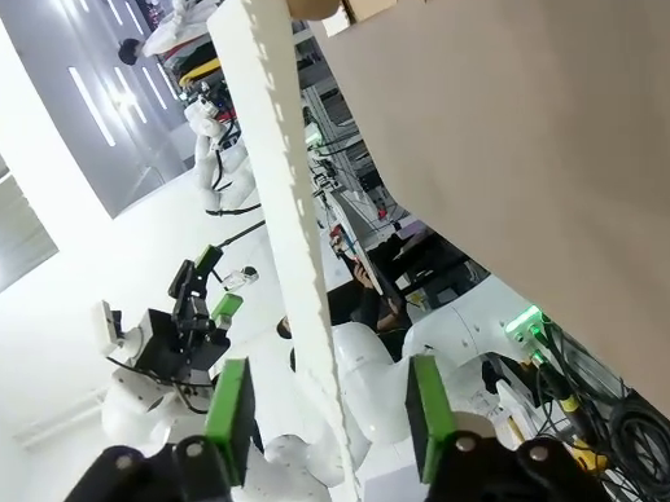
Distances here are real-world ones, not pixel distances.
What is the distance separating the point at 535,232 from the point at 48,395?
4.652 meters

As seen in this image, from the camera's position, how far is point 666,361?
0.866 feet

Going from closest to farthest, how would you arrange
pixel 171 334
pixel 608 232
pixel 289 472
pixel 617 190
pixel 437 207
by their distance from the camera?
pixel 617 190
pixel 608 232
pixel 171 334
pixel 437 207
pixel 289 472

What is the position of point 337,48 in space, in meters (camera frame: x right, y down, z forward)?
(0.003, -0.301, 0.659)

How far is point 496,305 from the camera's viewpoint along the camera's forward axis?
2.542ft

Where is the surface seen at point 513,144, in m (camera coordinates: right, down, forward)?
(0.139, -0.083, 0.344)

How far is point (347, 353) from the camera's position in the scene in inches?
32.21

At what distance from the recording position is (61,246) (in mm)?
3540

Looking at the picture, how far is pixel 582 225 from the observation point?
11.99 inches

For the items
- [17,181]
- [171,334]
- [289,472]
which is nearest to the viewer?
[171,334]

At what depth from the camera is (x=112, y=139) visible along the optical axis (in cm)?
402.6

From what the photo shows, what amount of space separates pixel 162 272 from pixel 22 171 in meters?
1.523

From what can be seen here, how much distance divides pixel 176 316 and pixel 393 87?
1.291ft

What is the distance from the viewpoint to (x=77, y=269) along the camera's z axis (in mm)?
3555

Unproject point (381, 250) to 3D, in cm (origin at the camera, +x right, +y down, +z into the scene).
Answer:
(32.3, -0.4, 326.3)

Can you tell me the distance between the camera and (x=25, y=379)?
11.993 ft

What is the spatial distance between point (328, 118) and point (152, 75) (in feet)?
12.377

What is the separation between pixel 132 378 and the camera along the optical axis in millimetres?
544

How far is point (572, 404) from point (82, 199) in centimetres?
378.2

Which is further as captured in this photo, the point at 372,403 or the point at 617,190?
the point at 372,403

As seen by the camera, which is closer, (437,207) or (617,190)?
(617,190)

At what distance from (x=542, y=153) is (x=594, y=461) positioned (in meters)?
0.737

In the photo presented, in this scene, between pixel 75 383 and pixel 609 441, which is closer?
pixel 609 441
